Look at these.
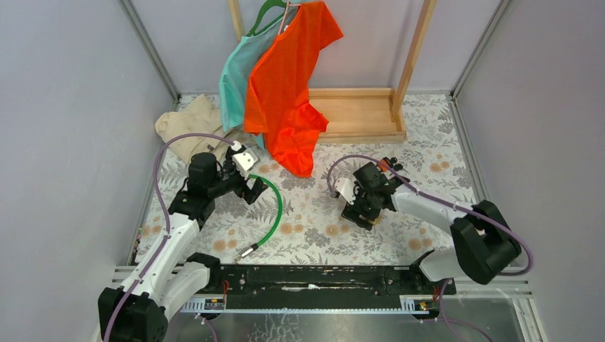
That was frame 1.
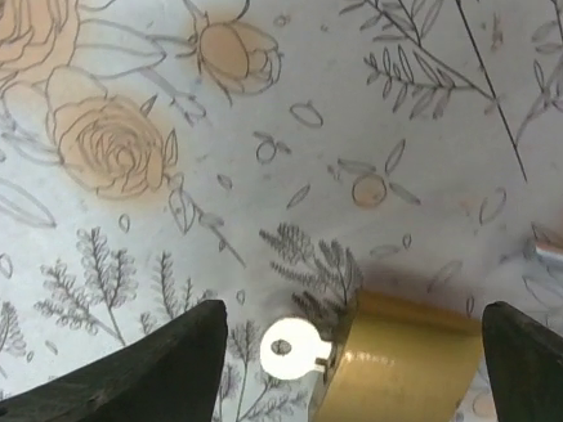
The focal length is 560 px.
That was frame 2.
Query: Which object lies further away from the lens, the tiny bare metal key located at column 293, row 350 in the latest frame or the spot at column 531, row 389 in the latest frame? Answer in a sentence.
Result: The more distant is the tiny bare metal key located at column 293, row 350 in the latest frame.
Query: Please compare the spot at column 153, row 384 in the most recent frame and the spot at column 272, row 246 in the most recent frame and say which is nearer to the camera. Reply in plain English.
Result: The spot at column 153, row 384 in the most recent frame, it seems.
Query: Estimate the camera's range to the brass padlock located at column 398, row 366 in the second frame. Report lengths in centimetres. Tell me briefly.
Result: About 15 centimetres from the camera.
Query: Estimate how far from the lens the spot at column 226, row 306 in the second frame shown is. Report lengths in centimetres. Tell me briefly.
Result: Looks like 16 centimetres.
